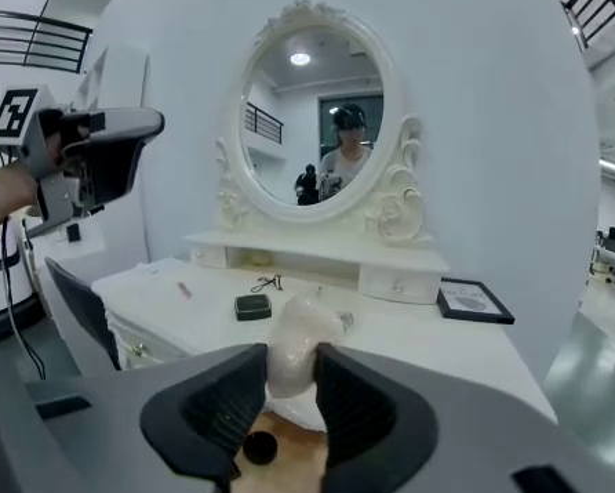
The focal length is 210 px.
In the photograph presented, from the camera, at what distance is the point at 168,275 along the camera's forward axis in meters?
0.531

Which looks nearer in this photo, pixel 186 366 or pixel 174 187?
pixel 186 366

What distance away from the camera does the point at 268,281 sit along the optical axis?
0.514 meters

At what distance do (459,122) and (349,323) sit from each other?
1.728 ft

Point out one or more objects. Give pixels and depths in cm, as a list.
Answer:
- pale makeup sponge [301, 333]: 11.1 cm

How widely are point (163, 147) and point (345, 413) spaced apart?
1.173 metres

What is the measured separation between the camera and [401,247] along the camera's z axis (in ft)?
1.669

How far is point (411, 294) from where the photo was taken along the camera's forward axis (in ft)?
1.335

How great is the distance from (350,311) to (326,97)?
22.90 inches

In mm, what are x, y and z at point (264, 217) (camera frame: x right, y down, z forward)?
(-136, -91, 639)

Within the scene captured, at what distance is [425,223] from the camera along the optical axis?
48.7 cm

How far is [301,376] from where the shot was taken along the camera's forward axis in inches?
4.06

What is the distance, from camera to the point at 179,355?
0.317 m

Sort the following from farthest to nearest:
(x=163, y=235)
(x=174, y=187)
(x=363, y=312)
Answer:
(x=163, y=235), (x=174, y=187), (x=363, y=312)

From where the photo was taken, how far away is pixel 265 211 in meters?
0.622

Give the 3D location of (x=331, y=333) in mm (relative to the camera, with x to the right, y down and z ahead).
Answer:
(14, 50, 116)

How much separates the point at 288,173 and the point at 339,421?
2.091 ft

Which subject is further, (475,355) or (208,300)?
(208,300)
